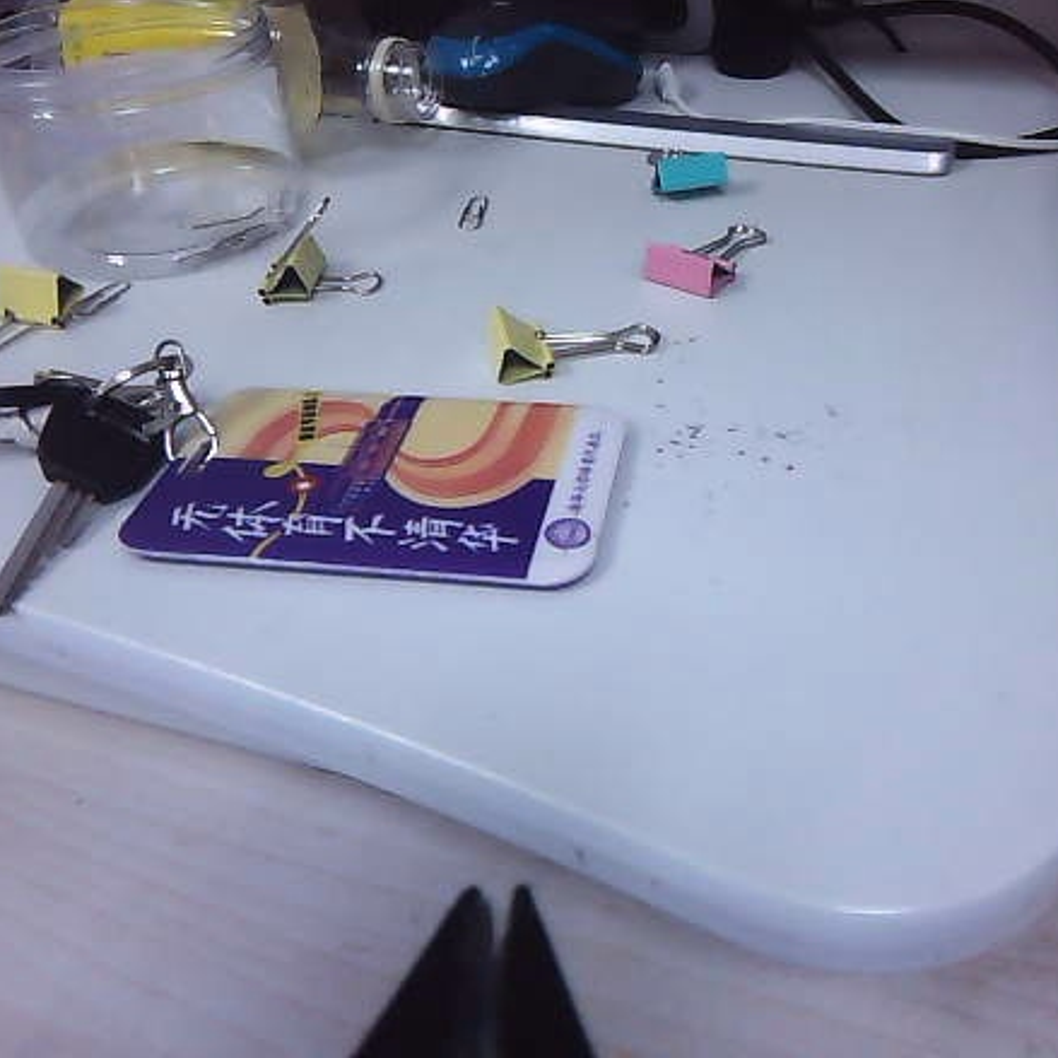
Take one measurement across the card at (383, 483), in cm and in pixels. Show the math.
Physical size ≈ 11.1 cm
Endpoints: (162, 466), (607, 501)
Size in the image = √((607 − 162)² + (501 − 466)²) = 446 px
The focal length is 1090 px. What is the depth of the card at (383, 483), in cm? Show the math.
Distance from the camera = focal length × physical size / size in the image = 1090 × 11.1 / 446 = 27.1 cm
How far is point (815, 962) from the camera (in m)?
0.184
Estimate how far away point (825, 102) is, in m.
0.484
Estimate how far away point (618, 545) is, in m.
0.249
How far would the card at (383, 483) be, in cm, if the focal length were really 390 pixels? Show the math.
Distance from the camera = focal length × physical size / size in the image = 390 × 11.1 / 446 = 9.7 cm
